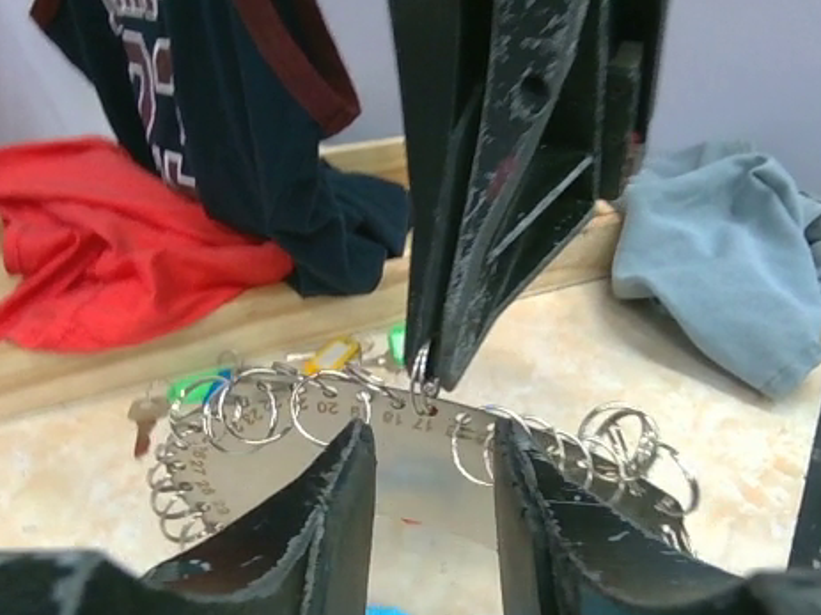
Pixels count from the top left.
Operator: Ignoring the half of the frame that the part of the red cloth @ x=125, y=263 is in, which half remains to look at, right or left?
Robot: right
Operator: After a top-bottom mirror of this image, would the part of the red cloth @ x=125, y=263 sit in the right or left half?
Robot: left
